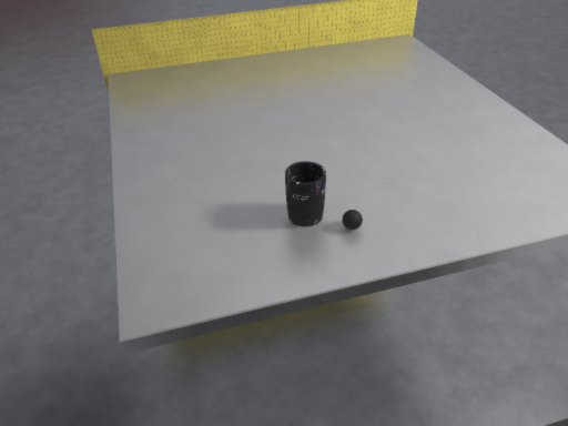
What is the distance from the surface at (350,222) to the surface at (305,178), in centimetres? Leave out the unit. 10.7
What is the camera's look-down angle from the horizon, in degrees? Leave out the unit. 39
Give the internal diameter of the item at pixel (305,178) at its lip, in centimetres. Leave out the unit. 5.6
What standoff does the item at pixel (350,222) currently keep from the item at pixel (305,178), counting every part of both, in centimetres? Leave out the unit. 3.4
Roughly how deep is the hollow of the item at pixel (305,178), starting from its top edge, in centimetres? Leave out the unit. 8.6
